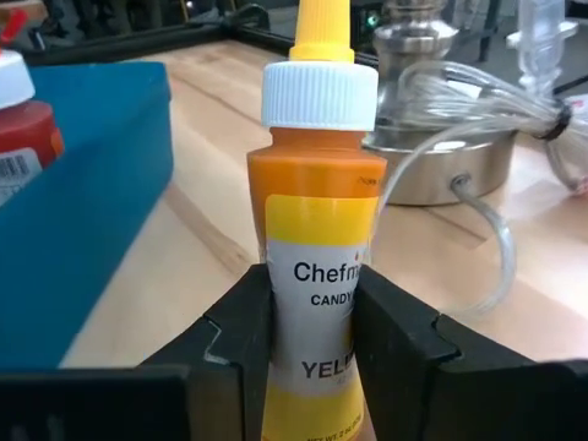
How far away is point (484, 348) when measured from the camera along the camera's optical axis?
0.216ft

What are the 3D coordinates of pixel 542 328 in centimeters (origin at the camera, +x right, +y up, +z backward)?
(9.3, -4.1, -15.2)

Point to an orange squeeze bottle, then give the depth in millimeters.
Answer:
(316, 184), 83 millimeters

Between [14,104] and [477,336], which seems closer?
[477,336]

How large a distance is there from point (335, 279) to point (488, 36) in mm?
3730

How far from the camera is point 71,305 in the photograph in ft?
0.493

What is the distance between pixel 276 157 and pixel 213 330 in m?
0.037

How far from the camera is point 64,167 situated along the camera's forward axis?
0.136m

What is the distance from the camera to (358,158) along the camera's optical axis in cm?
8.5

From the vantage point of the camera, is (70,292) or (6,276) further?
(70,292)

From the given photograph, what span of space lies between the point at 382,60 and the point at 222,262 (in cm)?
15.0

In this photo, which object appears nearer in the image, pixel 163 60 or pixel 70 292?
pixel 70 292

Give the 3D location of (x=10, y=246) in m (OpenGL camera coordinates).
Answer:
(-0.083, -0.008, -0.113)

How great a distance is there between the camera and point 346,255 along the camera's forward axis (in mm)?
89

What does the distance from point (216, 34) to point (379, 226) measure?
500mm

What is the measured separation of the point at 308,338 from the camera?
0.092 metres

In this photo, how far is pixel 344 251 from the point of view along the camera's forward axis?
8.9cm

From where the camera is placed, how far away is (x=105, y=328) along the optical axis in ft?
0.520
